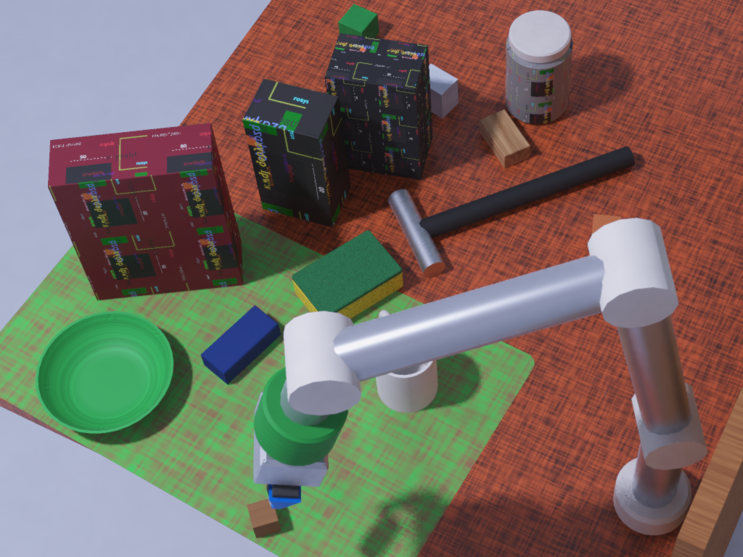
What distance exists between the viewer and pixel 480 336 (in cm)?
108.1

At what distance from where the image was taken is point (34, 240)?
2.72 m

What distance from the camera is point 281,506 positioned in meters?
1.27

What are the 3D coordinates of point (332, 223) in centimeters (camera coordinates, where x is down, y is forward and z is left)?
(-6.4, 165.0, 4.5)

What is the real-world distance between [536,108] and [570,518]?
506mm

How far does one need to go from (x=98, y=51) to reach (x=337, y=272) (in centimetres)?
156.3

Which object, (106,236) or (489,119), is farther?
(489,119)

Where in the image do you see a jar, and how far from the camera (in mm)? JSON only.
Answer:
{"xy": [538, 67], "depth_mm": 1626}

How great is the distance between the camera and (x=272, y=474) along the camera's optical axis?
122.3 centimetres

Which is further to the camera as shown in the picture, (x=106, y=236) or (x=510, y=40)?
(x=510, y=40)

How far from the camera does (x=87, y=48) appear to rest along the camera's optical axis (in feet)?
9.77

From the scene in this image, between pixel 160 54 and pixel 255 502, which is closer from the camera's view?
pixel 255 502

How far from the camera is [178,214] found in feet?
4.91

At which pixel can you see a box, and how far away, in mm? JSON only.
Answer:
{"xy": [147, 210], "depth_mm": 1486}

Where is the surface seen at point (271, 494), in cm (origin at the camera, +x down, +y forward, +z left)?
(18.9, 124.8, 8.7)

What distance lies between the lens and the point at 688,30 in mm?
1781

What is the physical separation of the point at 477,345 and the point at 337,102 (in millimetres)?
530

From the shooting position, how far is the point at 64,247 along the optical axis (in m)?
2.71

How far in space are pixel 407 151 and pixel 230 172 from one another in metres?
0.22
